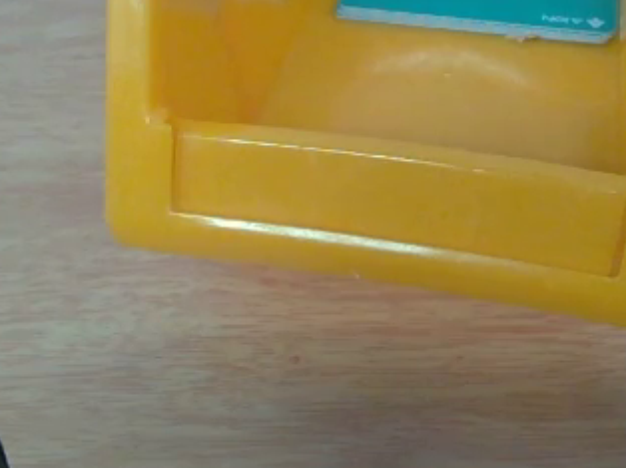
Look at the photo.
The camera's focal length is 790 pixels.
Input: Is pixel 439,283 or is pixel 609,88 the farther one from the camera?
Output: pixel 609,88
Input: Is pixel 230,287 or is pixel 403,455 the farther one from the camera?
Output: pixel 230,287
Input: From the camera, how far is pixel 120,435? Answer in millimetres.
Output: 169 millimetres
